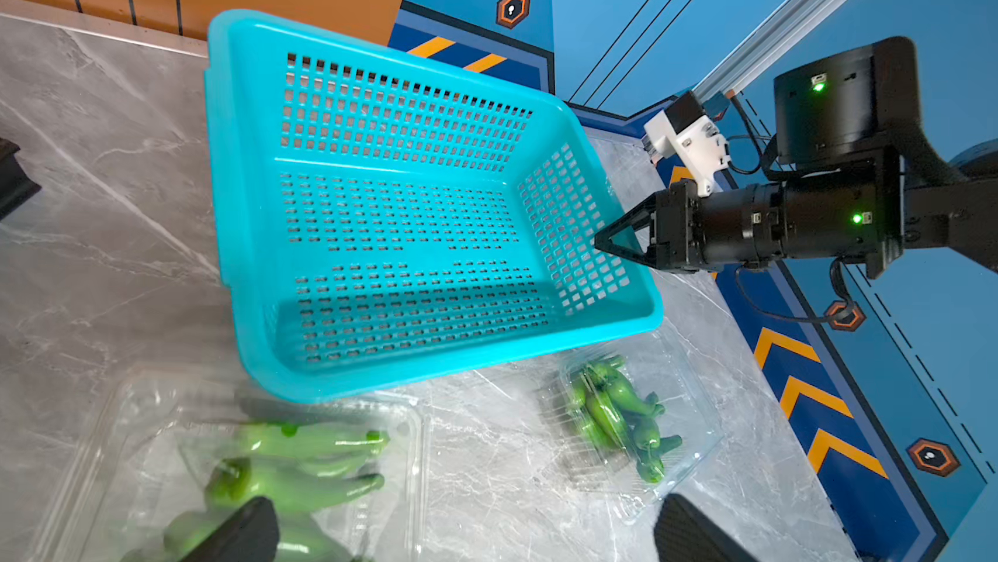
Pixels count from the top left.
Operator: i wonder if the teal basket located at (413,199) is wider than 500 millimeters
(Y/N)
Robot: N
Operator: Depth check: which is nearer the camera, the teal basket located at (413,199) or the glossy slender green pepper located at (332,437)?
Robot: glossy slender green pepper
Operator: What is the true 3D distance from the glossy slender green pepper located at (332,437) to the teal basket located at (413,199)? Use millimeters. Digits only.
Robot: 232
